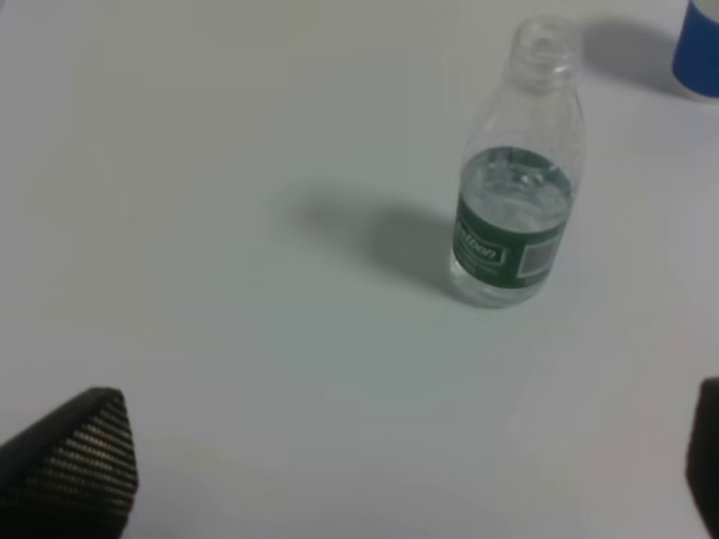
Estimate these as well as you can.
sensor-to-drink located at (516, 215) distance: 35 centimeters
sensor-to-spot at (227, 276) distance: 44 centimeters
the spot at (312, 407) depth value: 38 centimeters
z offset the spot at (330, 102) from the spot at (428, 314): 14 centimeters
